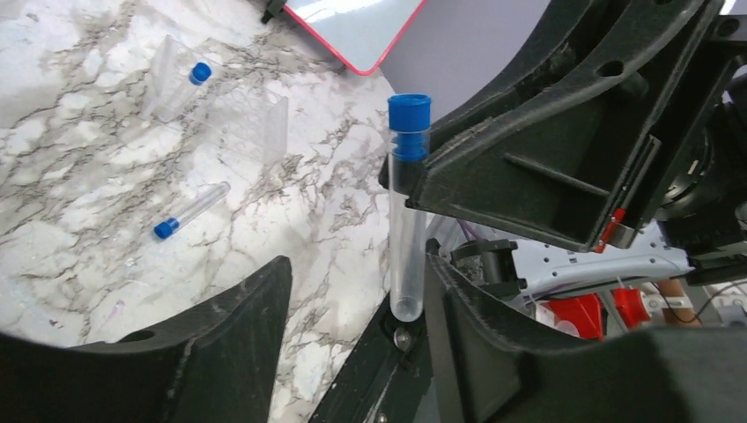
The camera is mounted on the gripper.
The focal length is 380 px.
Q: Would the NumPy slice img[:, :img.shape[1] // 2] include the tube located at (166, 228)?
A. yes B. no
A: A
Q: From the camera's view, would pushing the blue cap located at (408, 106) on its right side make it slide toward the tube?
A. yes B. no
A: A
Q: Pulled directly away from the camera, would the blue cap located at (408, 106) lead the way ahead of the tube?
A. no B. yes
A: A
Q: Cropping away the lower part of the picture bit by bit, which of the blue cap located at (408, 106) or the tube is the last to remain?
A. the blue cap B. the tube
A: A
